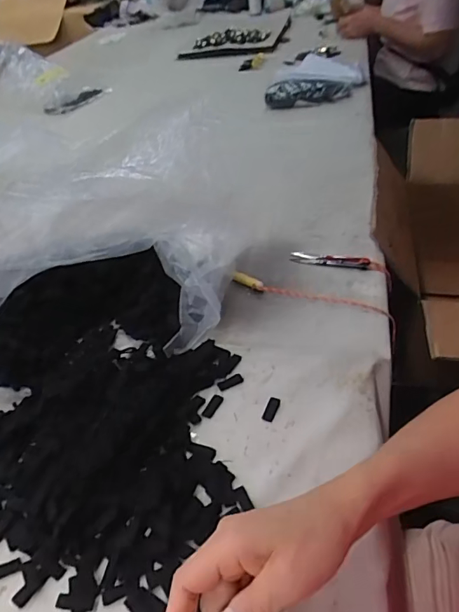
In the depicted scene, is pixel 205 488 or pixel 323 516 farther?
pixel 205 488

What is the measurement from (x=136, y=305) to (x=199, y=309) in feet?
0.259

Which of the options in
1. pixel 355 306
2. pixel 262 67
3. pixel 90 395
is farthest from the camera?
pixel 262 67

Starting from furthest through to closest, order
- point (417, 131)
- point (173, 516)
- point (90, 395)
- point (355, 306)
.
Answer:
point (417, 131) > point (355, 306) > point (90, 395) > point (173, 516)

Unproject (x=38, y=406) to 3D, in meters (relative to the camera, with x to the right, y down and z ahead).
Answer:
(-0.181, 0.095, 0.440)

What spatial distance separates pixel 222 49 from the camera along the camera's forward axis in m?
1.754

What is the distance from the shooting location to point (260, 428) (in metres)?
0.427

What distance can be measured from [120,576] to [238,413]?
0.166m

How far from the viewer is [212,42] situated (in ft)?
6.004

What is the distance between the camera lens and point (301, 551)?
25.3cm

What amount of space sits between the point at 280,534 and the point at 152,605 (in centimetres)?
13.0

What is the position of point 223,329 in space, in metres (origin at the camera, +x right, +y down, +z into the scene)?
(-0.007, 0.028, 0.542)

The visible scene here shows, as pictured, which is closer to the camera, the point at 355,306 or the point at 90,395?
the point at 90,395

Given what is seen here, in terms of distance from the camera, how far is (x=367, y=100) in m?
1.085

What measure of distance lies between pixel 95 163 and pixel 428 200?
2.157ft

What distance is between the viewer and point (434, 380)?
0.760 meters

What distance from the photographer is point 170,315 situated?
0.521 meters

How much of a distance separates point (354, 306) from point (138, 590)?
366mm

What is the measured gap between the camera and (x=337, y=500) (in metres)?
0.283

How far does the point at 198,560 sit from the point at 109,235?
0.381 metres

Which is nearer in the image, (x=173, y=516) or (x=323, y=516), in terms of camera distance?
(x=323, y=516)

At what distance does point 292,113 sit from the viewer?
1113 mm

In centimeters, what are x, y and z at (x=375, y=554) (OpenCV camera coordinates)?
(10.3, 17.6, 33.0)
